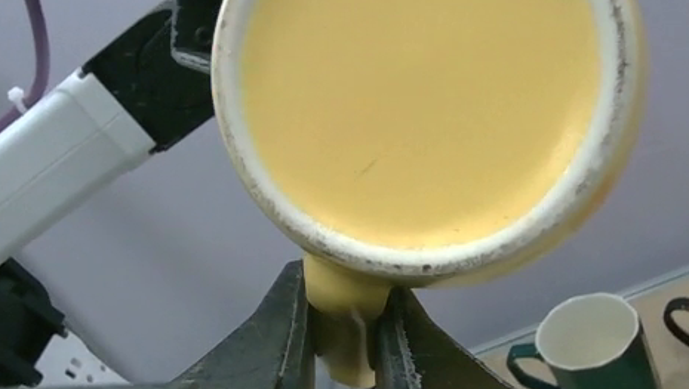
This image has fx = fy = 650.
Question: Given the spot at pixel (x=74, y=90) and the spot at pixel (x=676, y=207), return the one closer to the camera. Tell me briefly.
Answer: Should be the spot at pixel (x=74, y=90).

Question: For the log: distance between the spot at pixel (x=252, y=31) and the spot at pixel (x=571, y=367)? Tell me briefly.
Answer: ~466 millimeters

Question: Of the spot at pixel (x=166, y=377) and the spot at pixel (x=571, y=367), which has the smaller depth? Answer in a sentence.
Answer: The nearer one is the spot at pixel (x=571, y=367).

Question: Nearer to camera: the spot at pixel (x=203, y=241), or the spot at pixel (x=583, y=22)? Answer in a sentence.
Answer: It's the spot at pixel (x=583, y=22).

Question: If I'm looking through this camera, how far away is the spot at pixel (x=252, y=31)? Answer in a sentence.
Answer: I'd say 91 millimeters.

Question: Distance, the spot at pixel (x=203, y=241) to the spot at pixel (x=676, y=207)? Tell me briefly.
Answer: Straight line: 520 millimeters.

